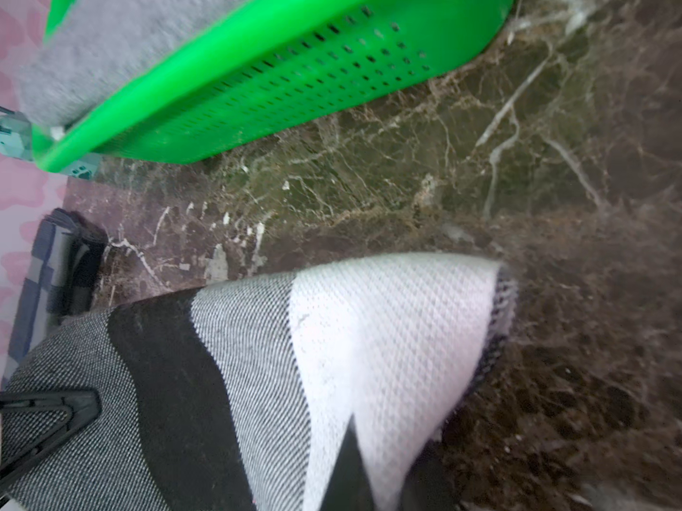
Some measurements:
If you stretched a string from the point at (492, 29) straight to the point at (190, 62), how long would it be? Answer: 12.6 centimeters
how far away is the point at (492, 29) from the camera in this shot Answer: 13.7 centimeters
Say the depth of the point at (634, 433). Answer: 10.2 centimeters
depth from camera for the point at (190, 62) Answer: 11.8 centimeters
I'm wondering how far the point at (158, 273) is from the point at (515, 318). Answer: 32.7 centimeters
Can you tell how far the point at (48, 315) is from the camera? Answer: 43.0 centimeters
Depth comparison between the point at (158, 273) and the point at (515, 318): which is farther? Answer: The point at (158, 273)
